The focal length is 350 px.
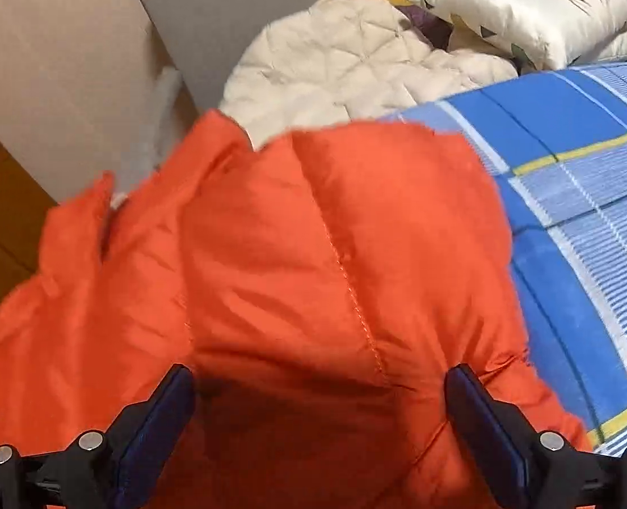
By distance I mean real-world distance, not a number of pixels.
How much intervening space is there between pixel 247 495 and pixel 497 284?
114 mm

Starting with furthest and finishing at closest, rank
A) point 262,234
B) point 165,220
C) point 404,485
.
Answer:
1. point 165,220
2. point 262,234
3. point 404,485

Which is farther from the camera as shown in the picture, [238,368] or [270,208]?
[270,208]

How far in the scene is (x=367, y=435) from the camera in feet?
0.316

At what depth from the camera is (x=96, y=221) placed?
0.207 m

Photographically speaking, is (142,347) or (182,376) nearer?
(182,376)

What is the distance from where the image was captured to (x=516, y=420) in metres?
0.072

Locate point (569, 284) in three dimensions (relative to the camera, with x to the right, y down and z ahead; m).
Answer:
(0.115, 0.011, 0.127)

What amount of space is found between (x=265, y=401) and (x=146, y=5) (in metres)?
0.907

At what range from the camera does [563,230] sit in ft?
0.472

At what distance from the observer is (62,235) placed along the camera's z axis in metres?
0.213

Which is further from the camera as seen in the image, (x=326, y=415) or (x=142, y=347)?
(x=142, y=347)

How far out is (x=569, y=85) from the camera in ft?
0.695

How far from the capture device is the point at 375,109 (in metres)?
0.441

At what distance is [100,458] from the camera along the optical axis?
0.199 feet

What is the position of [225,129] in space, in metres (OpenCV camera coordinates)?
(-0.066, -0.094, 0.247)

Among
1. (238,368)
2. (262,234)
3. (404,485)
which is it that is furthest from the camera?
(262,234)

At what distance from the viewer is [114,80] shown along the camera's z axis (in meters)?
0.974

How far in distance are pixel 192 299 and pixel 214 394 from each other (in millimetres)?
42

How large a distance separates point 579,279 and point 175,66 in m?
0.886

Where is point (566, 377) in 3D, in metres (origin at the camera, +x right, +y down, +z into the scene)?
(0.099, 0.047, 0.105)

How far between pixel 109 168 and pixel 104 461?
4.803 ft
